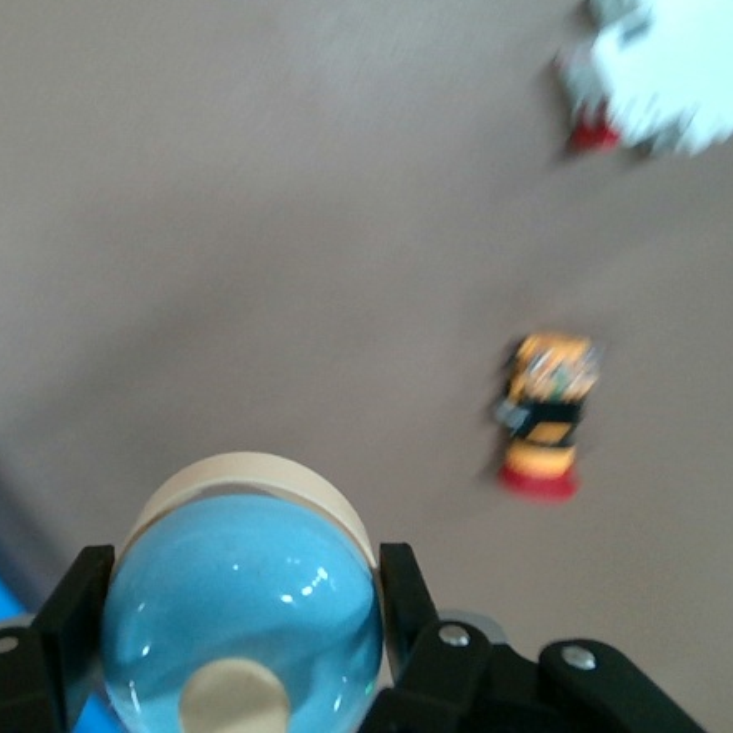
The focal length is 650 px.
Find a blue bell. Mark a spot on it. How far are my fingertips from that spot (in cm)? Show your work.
Where the fingertips would meet: at (245, 570), depth ≈ 16.4 cm
Blue bell: at (243, 600), depth ≈ 11.9 cm
Forward = object depth - fingertip depth = 11.9 - 16.4 = -4.5 cm
Right of the fingertips ≈ 0.3 cm
Down from the fingertips ≈ -1.1 cm
Straight-line distance = √(forward² + right² + down²) = √((-4.5)² + 0.3² + (-1.1)²) = 4.6 cm
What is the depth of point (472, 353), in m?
0.325
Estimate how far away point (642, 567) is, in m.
0.366
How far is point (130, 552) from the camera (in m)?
0.135
